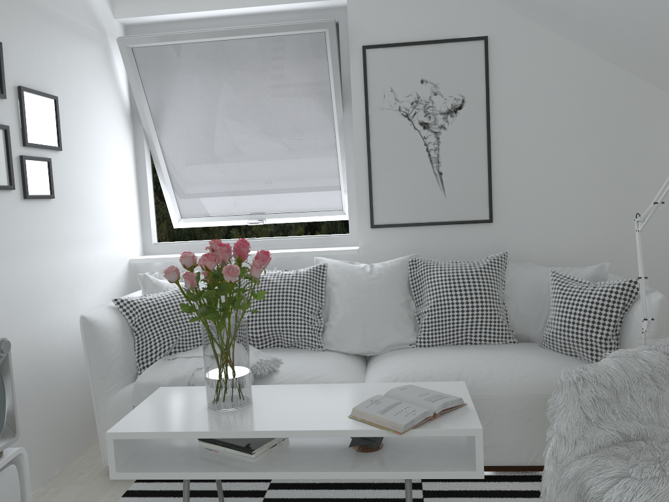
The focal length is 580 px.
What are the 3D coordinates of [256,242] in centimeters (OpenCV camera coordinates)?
(-50, -5, 373)

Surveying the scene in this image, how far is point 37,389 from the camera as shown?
2.63m

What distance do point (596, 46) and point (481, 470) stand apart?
2.48 metres

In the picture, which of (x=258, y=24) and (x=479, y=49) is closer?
(x=479, y=49)

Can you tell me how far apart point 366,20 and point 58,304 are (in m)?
2.29

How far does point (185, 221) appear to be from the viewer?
4145 mm

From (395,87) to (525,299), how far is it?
1.43 m

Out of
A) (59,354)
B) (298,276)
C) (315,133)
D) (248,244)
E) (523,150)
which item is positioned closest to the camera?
(248,244)

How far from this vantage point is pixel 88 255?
3.12 meters

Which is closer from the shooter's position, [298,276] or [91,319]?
[91,319]

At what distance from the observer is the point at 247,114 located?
367 cm

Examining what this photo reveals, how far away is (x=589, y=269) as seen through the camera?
283 centimetres

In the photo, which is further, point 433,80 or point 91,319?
point 433,80

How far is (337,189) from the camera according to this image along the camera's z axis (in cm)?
394

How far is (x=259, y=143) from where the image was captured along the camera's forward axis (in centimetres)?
378

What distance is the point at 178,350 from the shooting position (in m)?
2.95

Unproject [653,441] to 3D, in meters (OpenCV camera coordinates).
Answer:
(0.93, 0.55, 1.68)

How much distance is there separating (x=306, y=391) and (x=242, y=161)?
2.09m

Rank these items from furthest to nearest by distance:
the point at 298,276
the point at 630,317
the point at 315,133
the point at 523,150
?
the point at 315,133, the point at 523,150, the point at 298,276, the point at 630,317

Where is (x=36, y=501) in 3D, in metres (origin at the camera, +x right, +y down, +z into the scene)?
(-1.29, 1.08, 2.50)

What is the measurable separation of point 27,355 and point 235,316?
3.78ft

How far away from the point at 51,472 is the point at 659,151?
11.8 feet

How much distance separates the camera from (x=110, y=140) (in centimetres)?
342
